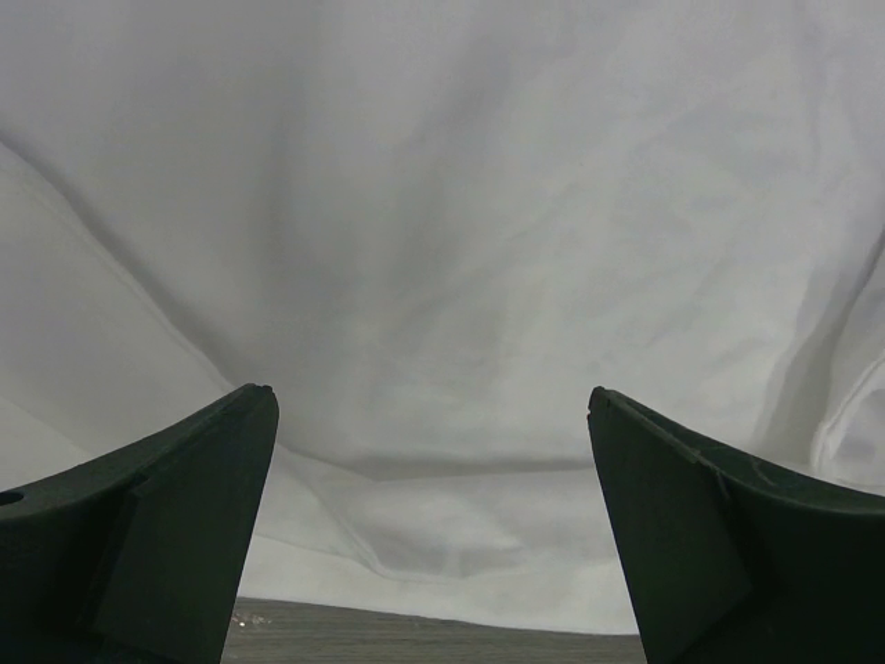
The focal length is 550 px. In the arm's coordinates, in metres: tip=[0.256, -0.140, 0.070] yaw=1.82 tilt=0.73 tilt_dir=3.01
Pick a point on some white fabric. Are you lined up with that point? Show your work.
White fabric: pixel (429, 217)
Going straight down, the gripper lands at: (385, 355)
Offset right in the picture ~ 0.017 m
Offset up in the picture ~ 0.050 m
Picture right, in the arm's axes = (cos(yaw), sin(yaw)) = (cos(1.82), sin(1.82)) = (-0.247, 0.969)
Picture up, in the arm's axes = (-sin(yaw), cos(yaw)) = (-0.969, -0.247)
Move = offset right * picture right + offset up * picture up = 0.017 * (-0.247, 0.969) + 0.050 * (-0.969, -0.247) = (-0.053, 0.004) m
New position = tip + move = (0.256, -0.140) + (-0.053, 0.004) = (0.203, -0.136) m
Distance to move = sqrt((-0.053)**2 + 0.004**2) = 0.053 m
Lined up (within 0.02 m)? 0.053 >= 0.02, so no
